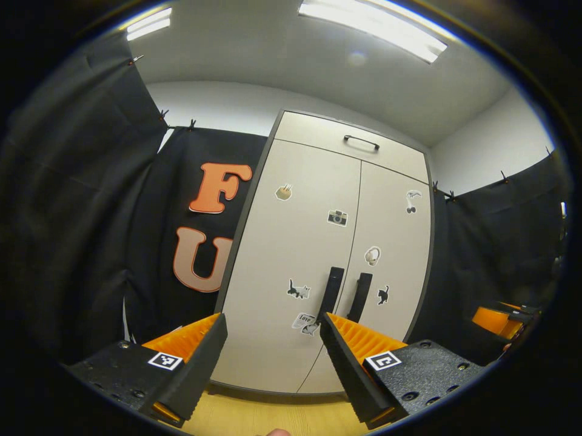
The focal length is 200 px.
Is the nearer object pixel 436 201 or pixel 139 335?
pixel 139 335

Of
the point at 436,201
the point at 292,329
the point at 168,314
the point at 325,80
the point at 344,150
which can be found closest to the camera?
the point at 292,329

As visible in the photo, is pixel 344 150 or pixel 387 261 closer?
pixel 387 261

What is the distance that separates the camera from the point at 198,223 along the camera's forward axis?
87.2 cm

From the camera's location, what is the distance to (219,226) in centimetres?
88.2

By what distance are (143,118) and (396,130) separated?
247.8 cm

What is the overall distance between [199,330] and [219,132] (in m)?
1.25

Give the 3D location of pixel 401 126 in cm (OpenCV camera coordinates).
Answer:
(136.8, -126.6, 184.3)

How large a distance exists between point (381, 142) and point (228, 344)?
80.3 cm

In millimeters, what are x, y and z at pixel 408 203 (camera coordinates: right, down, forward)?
(343, -48, 487)

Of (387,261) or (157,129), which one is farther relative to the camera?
(157,129)

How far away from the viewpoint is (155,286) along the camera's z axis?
777mm

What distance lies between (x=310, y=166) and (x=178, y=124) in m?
1.14

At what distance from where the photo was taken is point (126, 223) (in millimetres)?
689

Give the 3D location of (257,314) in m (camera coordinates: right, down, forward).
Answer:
(-0.071, 0.248, 0.384)

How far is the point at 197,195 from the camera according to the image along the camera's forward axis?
0.91 meters

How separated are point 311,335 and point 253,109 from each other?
194.8 centimetres

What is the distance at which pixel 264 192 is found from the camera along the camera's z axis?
1.528 ft

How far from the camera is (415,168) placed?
0.53 metres

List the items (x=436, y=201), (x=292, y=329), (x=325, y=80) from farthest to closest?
1. (x=325, y=80)
2. (x=436, y=201)
3. (x=292, y=329)

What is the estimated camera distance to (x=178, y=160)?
0.95 m

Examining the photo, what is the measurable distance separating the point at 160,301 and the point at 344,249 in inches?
38.38

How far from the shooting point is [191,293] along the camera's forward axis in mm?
792
